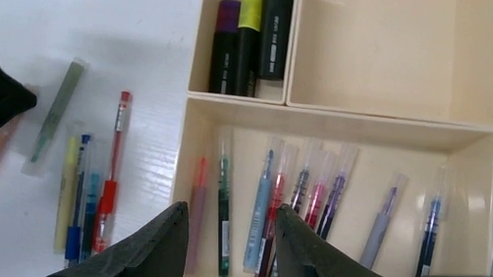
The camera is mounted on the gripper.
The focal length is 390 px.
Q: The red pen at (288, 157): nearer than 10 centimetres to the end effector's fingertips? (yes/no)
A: No
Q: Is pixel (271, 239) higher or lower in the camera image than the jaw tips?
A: Lower
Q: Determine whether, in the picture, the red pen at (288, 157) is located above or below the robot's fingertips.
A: Above
